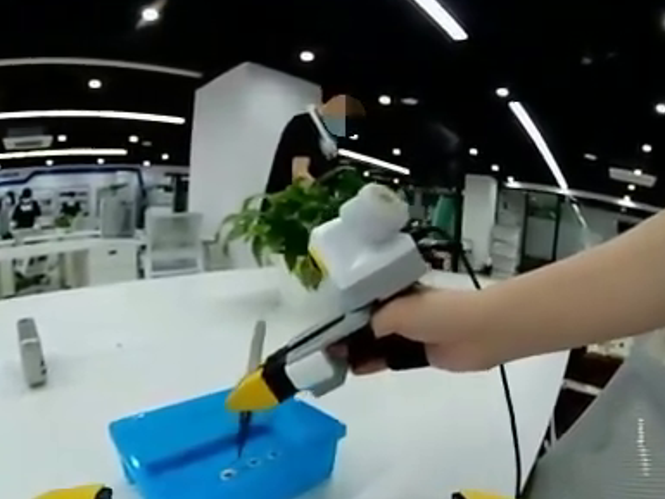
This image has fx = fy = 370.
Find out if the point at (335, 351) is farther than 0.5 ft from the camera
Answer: yes
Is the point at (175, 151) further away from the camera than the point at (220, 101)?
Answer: yes
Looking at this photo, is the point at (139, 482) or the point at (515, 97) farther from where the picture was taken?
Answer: point at (515, 97)
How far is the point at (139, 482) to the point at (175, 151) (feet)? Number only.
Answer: 18.6
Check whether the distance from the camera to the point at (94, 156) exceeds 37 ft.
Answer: no
